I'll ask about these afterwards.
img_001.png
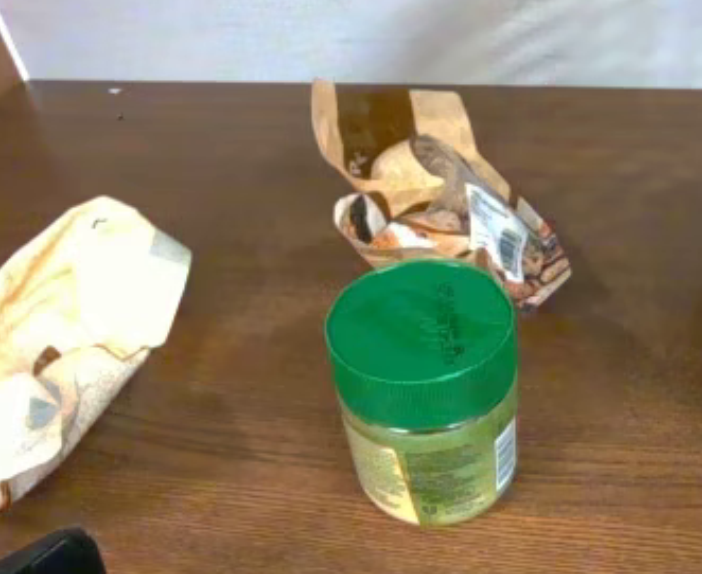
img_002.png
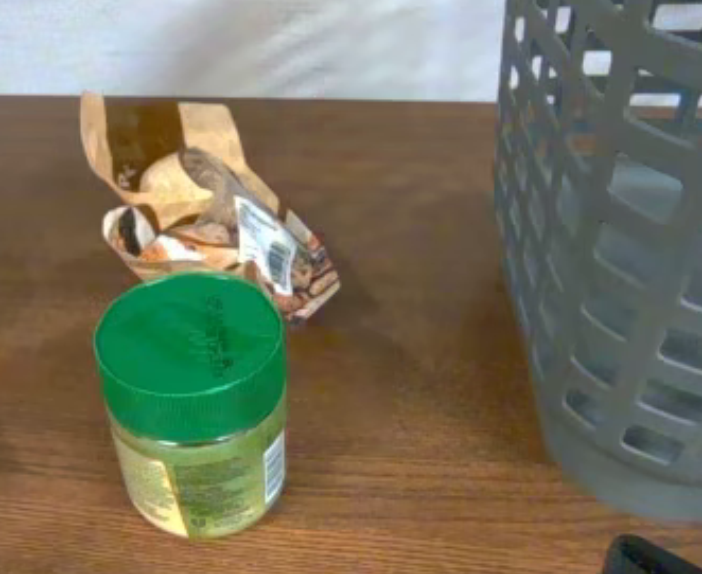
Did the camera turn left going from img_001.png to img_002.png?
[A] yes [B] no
B
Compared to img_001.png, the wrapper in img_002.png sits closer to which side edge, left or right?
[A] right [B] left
B
